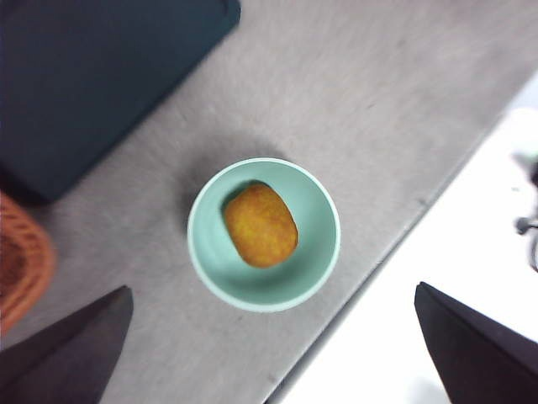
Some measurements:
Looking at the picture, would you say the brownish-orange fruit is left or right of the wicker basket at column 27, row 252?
right
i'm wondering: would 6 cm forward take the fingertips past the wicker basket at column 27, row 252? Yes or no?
no
